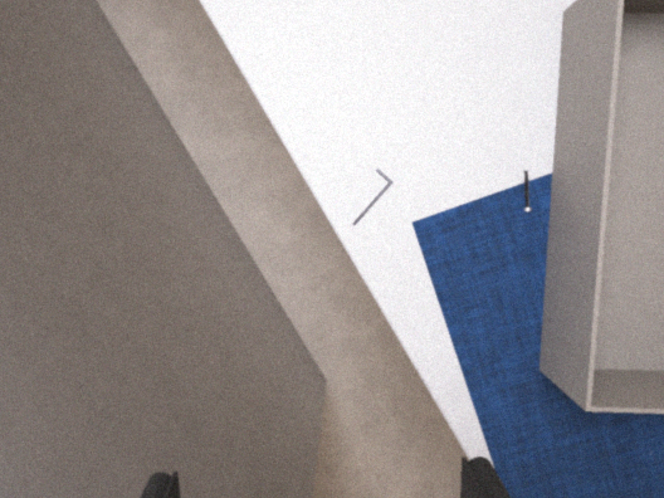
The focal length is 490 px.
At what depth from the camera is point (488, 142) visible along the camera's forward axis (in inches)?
15.76

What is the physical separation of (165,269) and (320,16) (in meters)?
0.457

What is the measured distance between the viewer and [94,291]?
52.4cm

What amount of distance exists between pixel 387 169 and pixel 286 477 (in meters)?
0.522

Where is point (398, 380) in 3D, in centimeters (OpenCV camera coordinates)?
(17.0, 34.1, 127.1)

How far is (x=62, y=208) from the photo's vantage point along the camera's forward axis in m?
0.554

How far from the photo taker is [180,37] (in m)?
1.205

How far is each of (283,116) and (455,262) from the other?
0.184m

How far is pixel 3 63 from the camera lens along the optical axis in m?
0.610

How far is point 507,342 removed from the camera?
414mm

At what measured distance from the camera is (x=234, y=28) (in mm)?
398

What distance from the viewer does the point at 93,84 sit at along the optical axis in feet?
2.841

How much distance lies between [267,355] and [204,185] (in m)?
0.479

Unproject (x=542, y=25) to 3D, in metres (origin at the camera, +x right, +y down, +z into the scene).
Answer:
(0.162, -0.171, 0.390)
